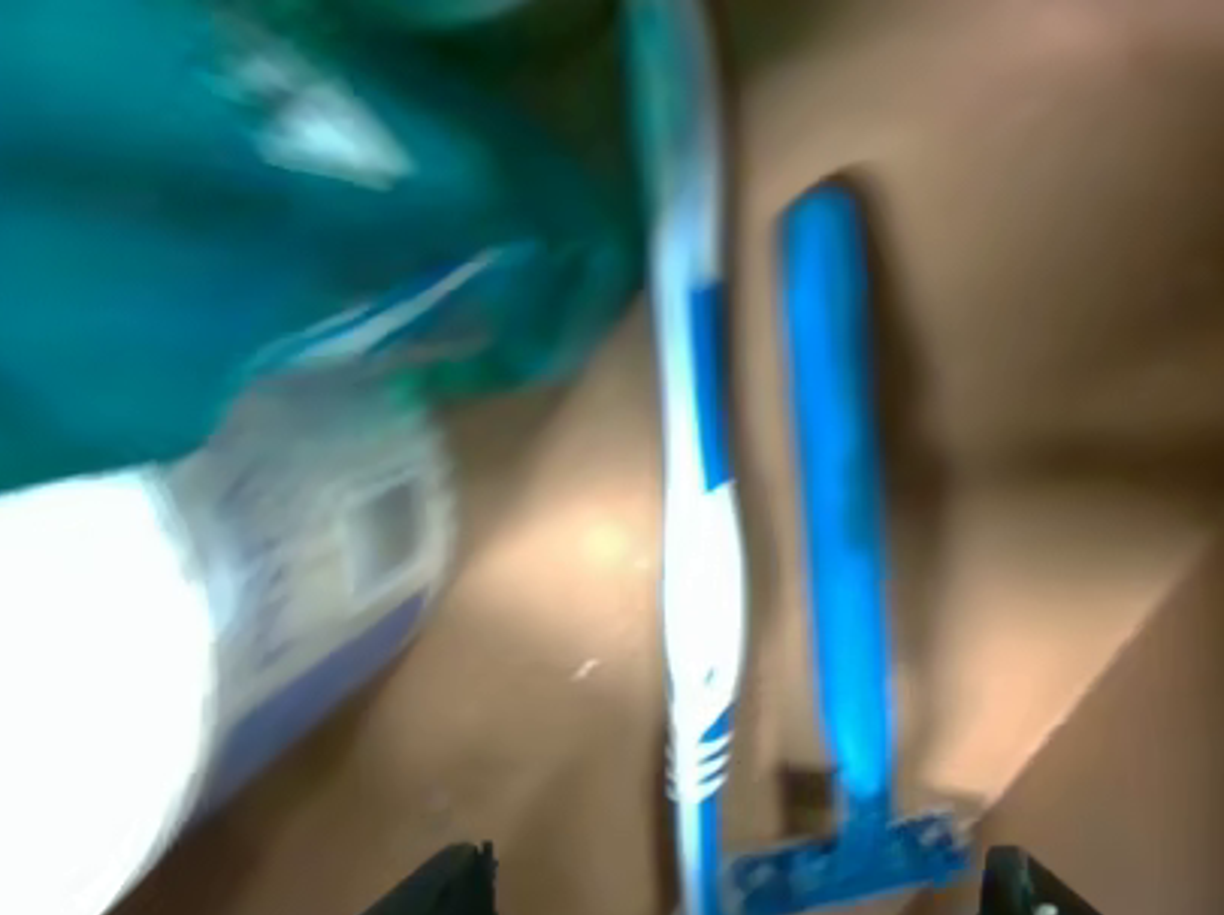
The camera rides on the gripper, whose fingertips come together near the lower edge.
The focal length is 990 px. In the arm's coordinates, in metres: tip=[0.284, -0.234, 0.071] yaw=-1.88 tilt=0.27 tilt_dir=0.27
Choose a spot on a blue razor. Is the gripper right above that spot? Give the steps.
Blue razor: at (832, 638)
Going straight down, the gripper lands at: (802, 640)
Gap right in the picture ≈ 0.005 m
Gap up in the picture ≈ 0.003 m
Picture right, in the arm's axes = (cos(yaw), sin(yaw)) = (cos(-1.88), sin(-1.88)) = (-0.304, -0.953)
Picture up, in the arm's axes = (-sin(yaw), cos(yaw)) = (0.953, -0.304)
Move = gap right · picture right + gap up · picture up = 0.005 · (-0.304, -0.953) + 0.003 · (0.953, -0.304) = (0.001, -0.006) m
Target = tip + move = (0.284, -0.234) + (0.001, -0.006) = (0.285, -0.240) m
Distance to move = √(0.001² + (-0.006)²) = 0.006 m
Lined up (within 0.02 m)? 0.006 < 0.02, so yes
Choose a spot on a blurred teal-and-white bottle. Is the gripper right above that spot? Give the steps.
Blurred teal-and-white bottle: at (110, 575)
Going straight down, the gripper lands at: (802, 640)
Gap right in the picture ≈ -0.062 m
Gap up in the picture ≈ 0.030 m
Picture right, in the arm's axes = (cos(yaw), sin(yaw)) = (cos(-1.88), sin(-1.88)) = (-0.304, -0.953)
Picture up, in the arm's axes = (-sin(yaw), cos(yaw)) = (0.953, -0.304)
Move = gap right · picture right + gap up · picture up = -0.062 · (-0.304, -0.953) + 0.030 · (0.953, -0.304) = (0.047, 0.050) m
Target = tip + move = (0.284, -0.234) + (0.047, 0.050) = (0.331, -0.184) m
Distance to move = √(0.047² + 0.050²) = 0.069 m
Lined up (within 0.02 m)? 0.069 ≥ 0.02, so no
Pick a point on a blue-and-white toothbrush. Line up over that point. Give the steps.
Blue-and-white toothbrush: at (696, 575)
Going straight down, the gripper lands at: (802, 640)
Gap right in the picture ≈ -0.018 m
Gap up in the picture ≈ 0.012 m
Picture right, in the arm's axes = (cos(yaw), sin(yaw)) = (cos(-1.88), sin(-1.88)) = (-0.304, -0.953)
Picture up, in the arm's axes = (-sin(yaw), cos(yaw)) = (0.953, -0.304)
Move = gap right · picture right + gap up · picture up = -0.018 · (-0.304, -0.953) + 0.012 · (0.953, -0.304) = (0.017, 0.014) m
Target = tip + move = (0.284, -0.234) + (0.017, 0.014) = (0.301, -0.220) m
Distance to move = √(0.017² + 0.014²) = 0.022 m
Lined up before the move (within 0.02 m)? 0.022 ≥ 0.02, so no
